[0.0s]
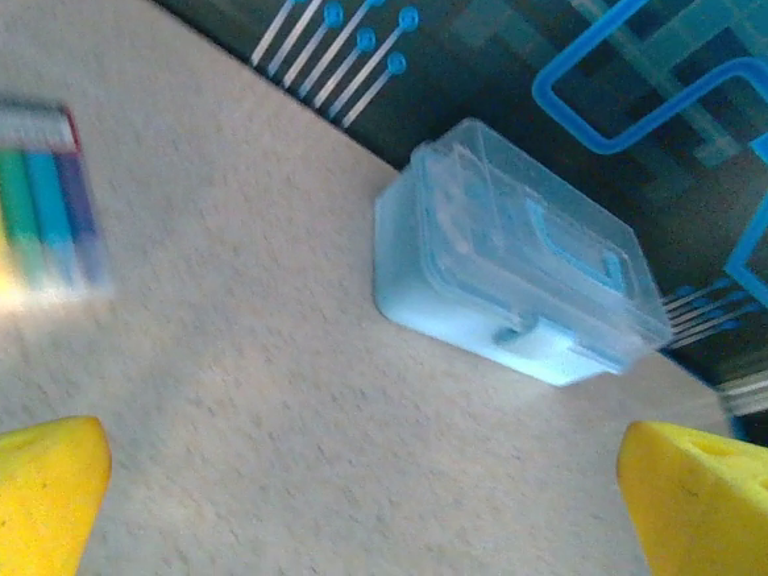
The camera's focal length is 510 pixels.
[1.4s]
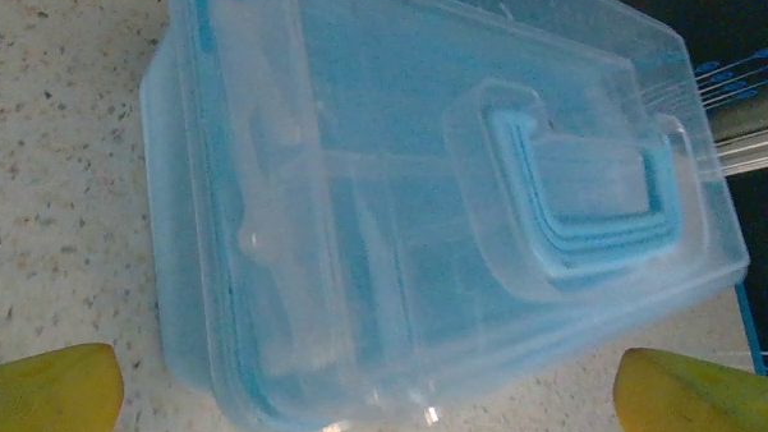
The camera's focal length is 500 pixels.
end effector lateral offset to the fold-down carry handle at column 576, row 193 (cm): 7 right
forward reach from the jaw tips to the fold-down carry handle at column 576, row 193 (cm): 8
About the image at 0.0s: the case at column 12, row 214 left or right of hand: left
